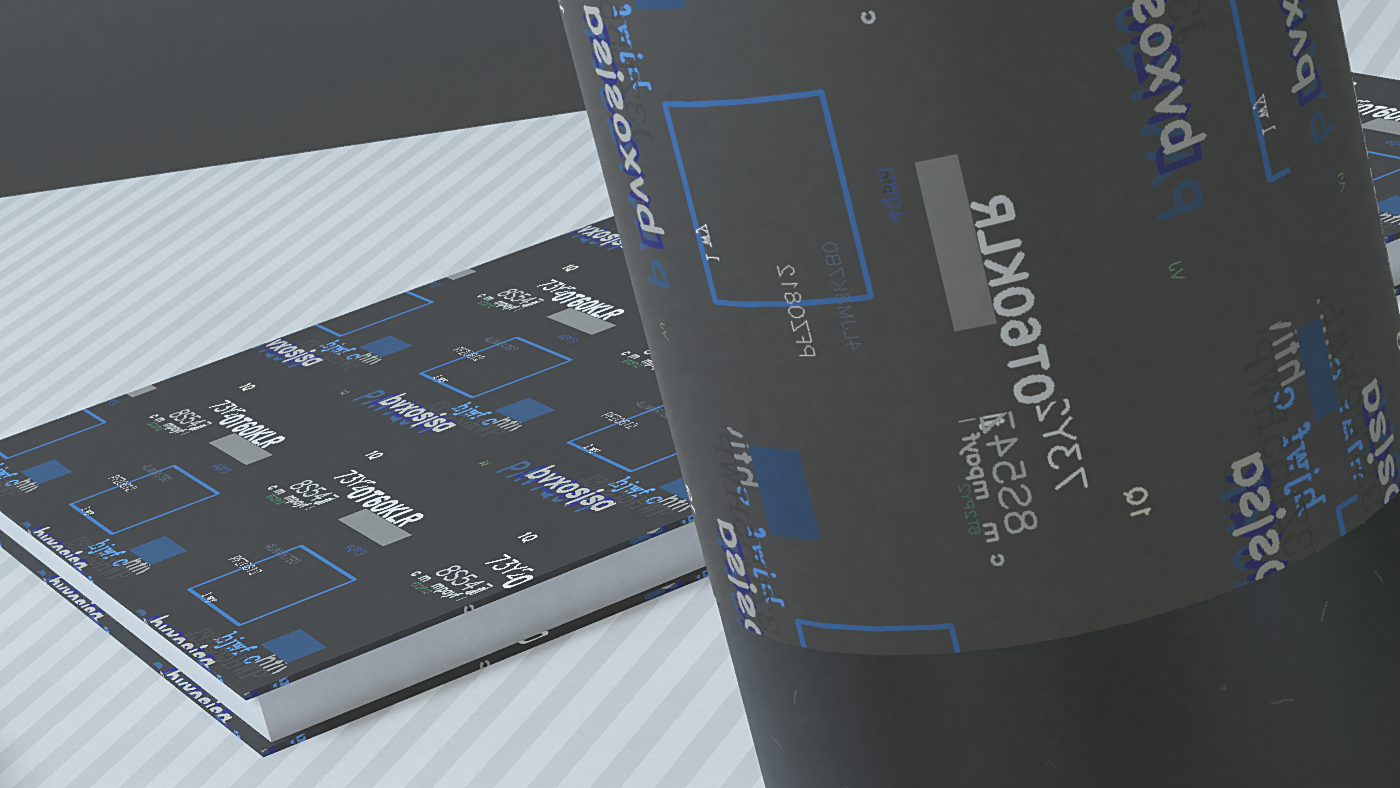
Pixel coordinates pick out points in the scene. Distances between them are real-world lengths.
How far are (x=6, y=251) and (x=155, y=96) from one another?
12.8cm

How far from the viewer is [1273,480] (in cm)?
36.2

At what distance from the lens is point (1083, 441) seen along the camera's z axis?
0.35m

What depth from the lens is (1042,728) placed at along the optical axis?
0.36 metres

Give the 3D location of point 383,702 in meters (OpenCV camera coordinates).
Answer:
(-0.042, 0.041, 0.502)

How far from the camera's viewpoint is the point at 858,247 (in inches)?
13.87

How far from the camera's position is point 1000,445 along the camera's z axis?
35.6 centimetres

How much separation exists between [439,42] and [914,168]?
567mm

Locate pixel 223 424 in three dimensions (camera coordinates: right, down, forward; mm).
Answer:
(-78, 5, 616)

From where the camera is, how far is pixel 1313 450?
365 millimetres

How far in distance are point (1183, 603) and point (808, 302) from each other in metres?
0.05

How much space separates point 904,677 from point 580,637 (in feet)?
0.48

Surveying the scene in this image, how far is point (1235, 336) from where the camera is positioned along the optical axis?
0.36 metres

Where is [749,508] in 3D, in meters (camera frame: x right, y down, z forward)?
(0.005, 0.011, 0.374)

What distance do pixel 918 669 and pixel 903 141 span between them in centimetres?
5.4

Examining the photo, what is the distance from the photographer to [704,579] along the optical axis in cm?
51.9

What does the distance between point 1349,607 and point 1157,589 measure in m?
0.02

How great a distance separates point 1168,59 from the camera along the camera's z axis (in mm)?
349

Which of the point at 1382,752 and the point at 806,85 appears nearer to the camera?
the point at 806,85
